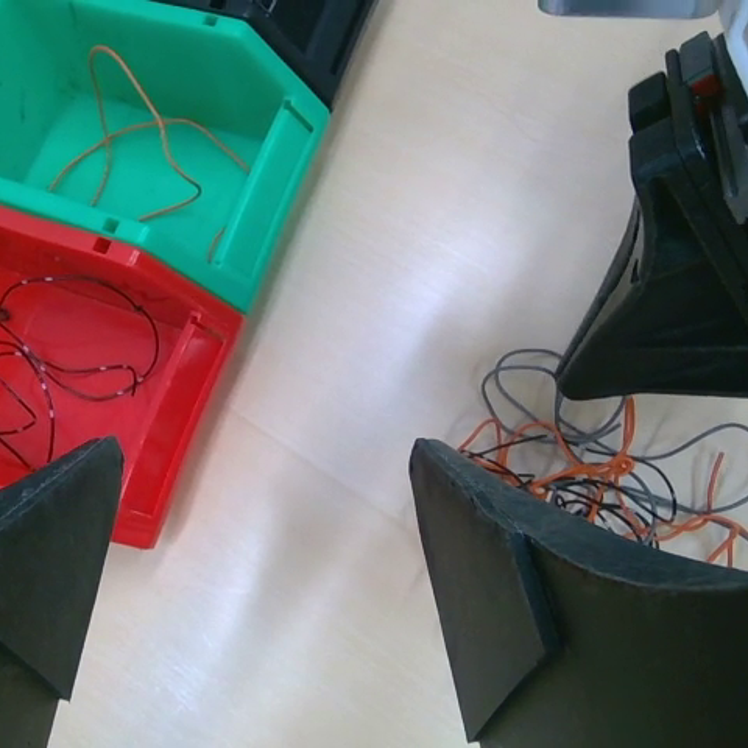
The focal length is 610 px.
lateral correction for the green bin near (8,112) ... 147 millimetres left
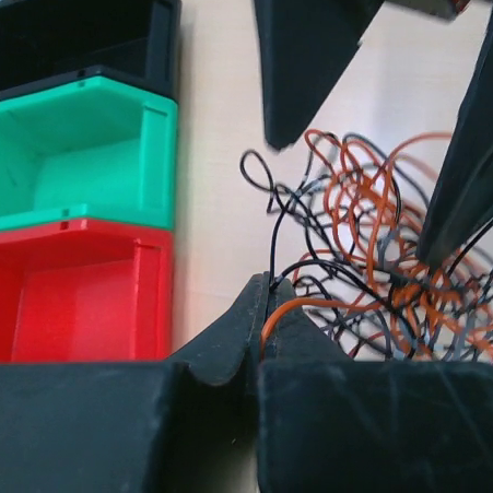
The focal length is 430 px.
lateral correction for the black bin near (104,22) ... 178 millimetres left
